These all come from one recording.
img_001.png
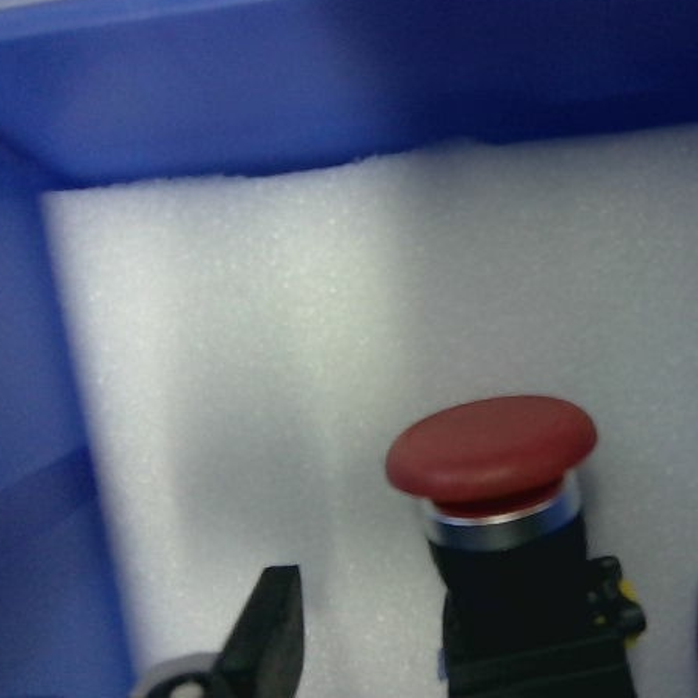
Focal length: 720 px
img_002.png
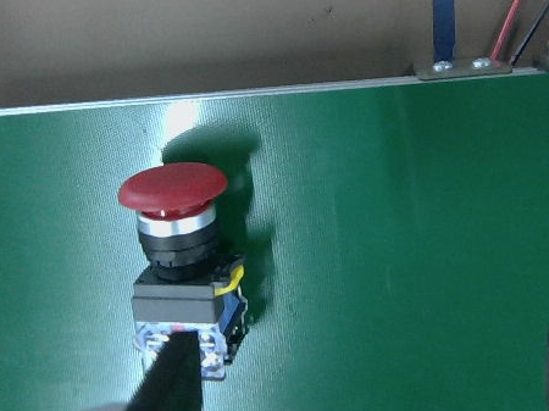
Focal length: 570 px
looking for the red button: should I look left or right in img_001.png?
right
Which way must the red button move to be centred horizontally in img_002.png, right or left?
right
